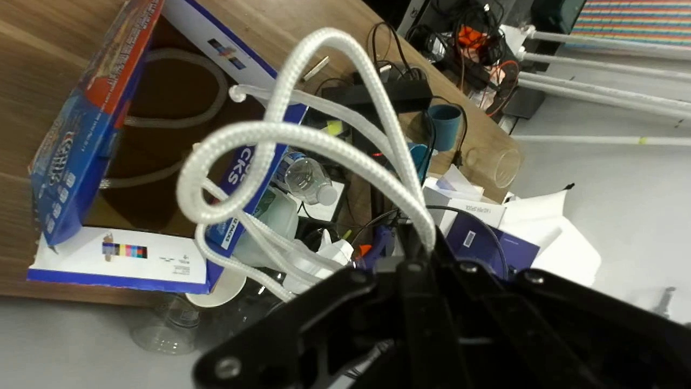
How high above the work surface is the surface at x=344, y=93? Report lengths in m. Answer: ~0.050 m
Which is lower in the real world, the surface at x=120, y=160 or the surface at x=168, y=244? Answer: the surface at x=120, y=160
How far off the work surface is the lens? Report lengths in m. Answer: ~0.596 m
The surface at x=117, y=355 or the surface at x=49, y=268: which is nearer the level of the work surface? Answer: the surface at x=117, y=355
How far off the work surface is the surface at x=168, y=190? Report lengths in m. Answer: ~0.000 m
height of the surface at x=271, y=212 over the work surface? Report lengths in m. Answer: ~0.099 m
